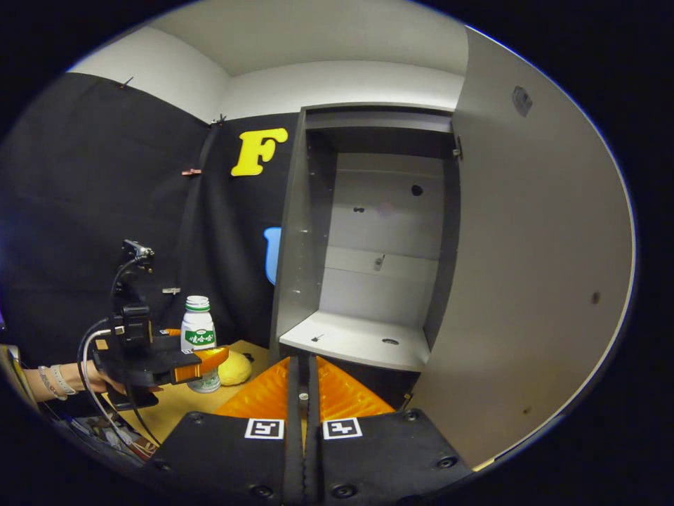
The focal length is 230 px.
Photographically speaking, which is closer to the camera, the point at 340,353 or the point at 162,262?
the point at 340,353

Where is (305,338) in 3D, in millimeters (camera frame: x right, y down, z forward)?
(-65, 218, 470)

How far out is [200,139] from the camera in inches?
40.94

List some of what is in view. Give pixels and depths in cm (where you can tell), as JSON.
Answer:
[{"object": "table", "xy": [181, 400], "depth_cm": 44.4}, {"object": "bottle", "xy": [199, 340]}, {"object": "door", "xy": [543, 281]}, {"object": "open cabinet", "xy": [375, 232], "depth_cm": 69.5}]

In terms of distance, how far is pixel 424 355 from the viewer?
1.439ft

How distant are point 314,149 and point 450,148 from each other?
372 millimetres

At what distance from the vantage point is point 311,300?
627 millimetres

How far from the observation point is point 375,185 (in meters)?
0.71

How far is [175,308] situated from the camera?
90.4 centimetres

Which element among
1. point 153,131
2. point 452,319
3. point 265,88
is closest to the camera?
point 452,319

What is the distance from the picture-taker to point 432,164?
0.68 metres

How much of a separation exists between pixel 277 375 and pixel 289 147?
1164 mm

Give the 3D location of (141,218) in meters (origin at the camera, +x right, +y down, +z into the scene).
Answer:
(-0.858, -0.189, 0.711)

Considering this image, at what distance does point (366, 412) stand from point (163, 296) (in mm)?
1149

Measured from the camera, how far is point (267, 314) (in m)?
0.94

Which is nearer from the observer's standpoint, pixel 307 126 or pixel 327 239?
pixel 307 126

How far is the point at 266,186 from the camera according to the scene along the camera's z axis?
1.00 m

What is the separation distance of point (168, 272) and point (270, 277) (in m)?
0.54
